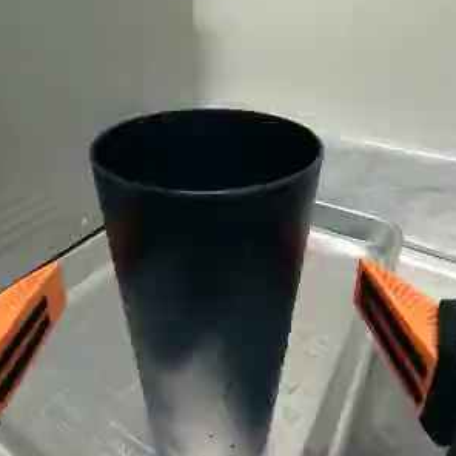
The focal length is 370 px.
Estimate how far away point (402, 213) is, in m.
0.374
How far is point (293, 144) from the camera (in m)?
0.159
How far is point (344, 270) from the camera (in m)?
0.331
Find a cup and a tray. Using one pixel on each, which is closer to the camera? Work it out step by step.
Cup: pixel (214, 342), depth ≈ 13.5 cm
Tray: pixel (375, 242), depth ≈ 35.5 cm
Depths: 13.5 < 35.5
Closer to the camera: cup
